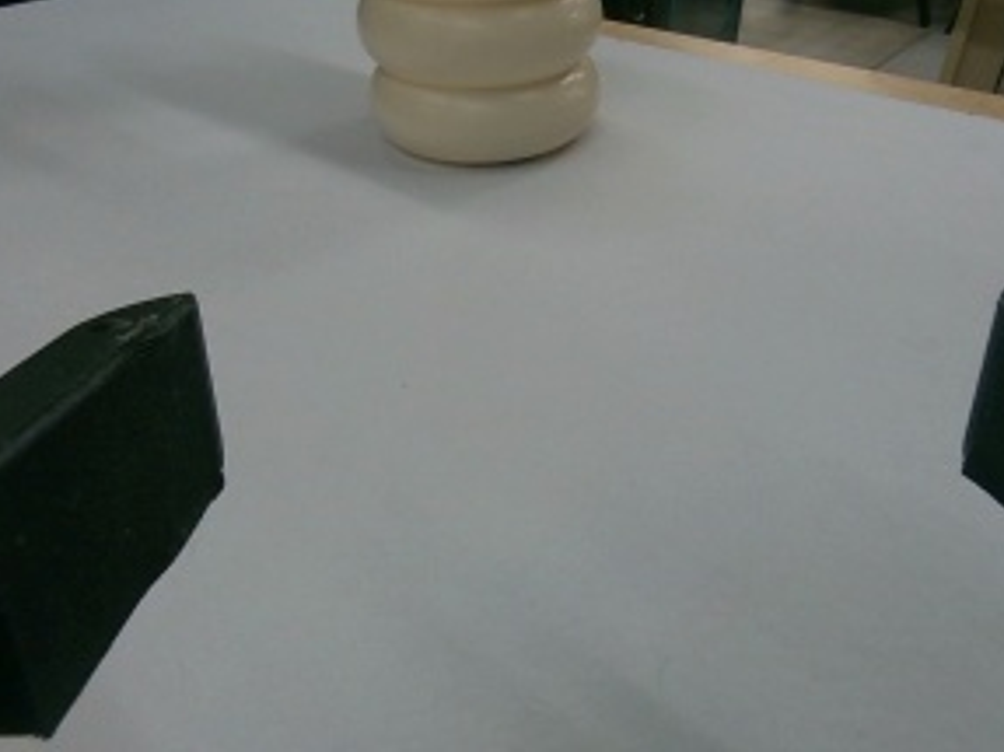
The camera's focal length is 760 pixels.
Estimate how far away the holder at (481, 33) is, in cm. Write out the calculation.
Actual span ~ 9.4 cm
Edges: (362, 38), (592, 38)
Apparent span = 592 - 362 = 230 px
Distance from the camera = focal length * actual span / apparent span = 760 * 9.4 / 230 = 31.1 cm
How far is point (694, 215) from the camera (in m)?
0.288
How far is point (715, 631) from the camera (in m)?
0.151
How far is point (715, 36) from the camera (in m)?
2.084
